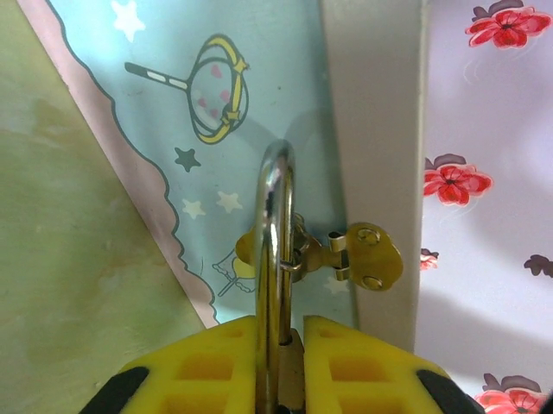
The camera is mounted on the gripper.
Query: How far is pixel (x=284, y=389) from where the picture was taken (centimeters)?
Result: 7.8 centimeters.
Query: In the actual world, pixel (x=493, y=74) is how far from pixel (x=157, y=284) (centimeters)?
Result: 66.2 centimeters.
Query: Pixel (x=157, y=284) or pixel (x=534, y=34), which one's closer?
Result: Pixel (x=157, y=284).
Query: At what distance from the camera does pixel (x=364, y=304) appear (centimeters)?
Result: 9.4 centimeters.
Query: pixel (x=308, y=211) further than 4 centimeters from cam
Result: Yes.
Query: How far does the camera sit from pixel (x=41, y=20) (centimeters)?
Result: 6.9 centimeters.
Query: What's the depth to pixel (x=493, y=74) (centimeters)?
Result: 56.7 centimeters.
